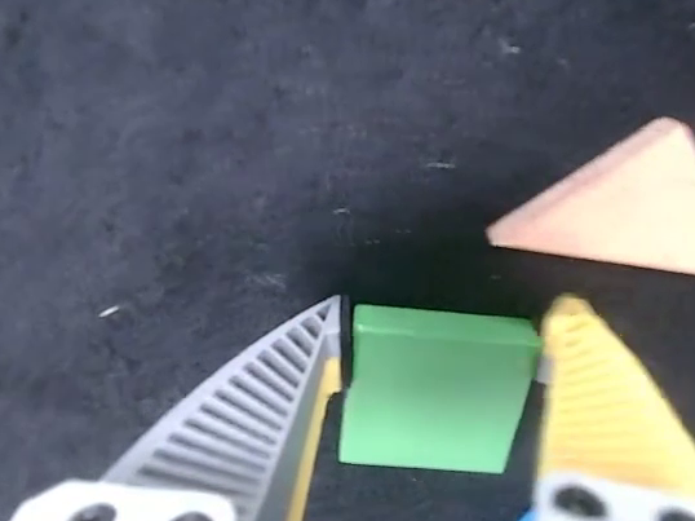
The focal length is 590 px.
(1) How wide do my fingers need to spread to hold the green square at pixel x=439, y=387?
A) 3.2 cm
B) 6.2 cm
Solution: A)
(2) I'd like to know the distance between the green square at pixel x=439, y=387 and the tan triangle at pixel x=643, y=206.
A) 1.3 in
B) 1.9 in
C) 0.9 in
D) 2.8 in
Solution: B)
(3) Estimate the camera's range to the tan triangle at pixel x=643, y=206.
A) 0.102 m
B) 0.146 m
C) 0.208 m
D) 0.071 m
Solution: A)
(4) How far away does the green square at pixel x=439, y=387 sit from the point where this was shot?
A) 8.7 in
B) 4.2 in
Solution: B)
